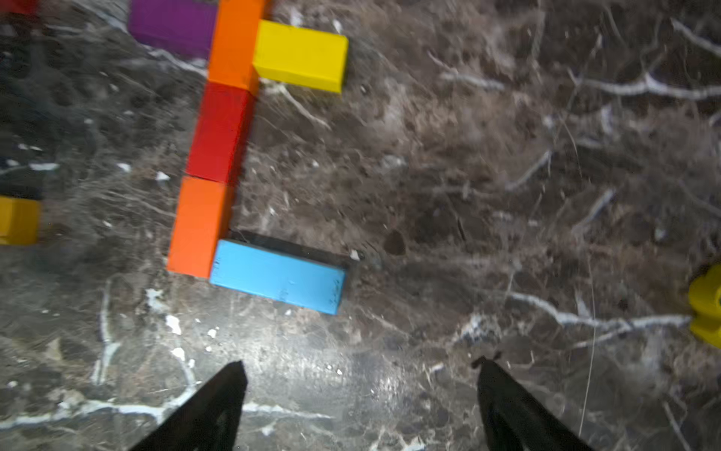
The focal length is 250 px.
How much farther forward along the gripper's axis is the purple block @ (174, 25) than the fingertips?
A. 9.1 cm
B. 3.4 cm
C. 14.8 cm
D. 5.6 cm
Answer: C. 14.8 cm
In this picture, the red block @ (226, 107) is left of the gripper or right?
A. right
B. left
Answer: B. left
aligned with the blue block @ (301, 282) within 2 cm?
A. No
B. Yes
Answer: A. No
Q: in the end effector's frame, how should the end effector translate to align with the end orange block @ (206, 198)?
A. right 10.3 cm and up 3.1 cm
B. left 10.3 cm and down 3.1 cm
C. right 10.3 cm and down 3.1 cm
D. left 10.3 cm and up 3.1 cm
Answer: D. left 10.3 cm and up 3.1 cm
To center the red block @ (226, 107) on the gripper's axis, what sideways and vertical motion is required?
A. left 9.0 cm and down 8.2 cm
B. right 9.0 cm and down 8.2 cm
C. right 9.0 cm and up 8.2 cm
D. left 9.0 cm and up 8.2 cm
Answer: D. left 9.0 cm and up 8.2 cm
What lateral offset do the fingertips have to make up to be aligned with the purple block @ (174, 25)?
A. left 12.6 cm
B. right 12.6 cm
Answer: A. left 12.6 cm
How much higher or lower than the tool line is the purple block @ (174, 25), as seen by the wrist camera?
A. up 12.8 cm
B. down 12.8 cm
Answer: A. up 12.8 cm
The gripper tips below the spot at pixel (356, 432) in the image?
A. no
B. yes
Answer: A. no
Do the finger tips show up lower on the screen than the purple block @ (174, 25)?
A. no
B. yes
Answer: B. yes
